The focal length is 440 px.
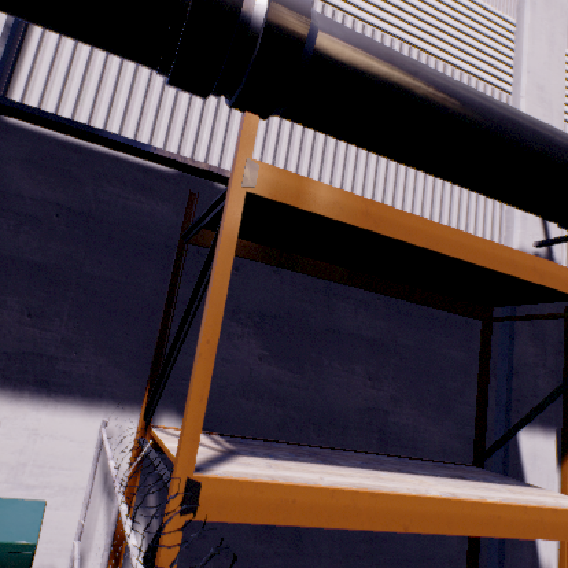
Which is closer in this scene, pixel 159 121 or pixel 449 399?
pixel 159 121

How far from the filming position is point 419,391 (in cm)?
601

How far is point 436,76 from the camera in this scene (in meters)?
4.68

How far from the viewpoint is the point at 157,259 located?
4.71m

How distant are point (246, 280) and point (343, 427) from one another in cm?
216

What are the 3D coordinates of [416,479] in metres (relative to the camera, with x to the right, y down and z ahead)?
(1.22, 1.83, 4.27)

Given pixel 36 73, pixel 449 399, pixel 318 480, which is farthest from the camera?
pixel 449 399

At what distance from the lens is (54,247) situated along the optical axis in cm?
427

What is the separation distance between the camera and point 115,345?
14.5 ft

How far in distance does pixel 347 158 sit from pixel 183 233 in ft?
8.59

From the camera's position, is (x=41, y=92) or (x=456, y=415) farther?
(x=456, y=415)

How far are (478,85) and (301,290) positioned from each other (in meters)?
4.71

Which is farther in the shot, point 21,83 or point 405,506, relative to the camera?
point 21,83

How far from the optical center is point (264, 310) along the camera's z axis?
204 inches

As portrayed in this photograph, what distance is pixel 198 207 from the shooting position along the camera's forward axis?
499 cm

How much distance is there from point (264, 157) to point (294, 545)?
14.9 ft

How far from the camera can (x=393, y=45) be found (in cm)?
659

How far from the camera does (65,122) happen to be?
421 cm

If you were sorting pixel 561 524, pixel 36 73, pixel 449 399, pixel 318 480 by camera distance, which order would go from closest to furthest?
pixel 318 480
pixel 561 524
pixel 36 73
pixel 449 399

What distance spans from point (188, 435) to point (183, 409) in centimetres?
197

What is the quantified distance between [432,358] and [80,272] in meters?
4.62

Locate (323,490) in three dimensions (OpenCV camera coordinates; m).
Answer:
(0.26, 1.44, 3.13)

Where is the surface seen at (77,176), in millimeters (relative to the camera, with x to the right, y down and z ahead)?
(-2188, -1139, 4450)
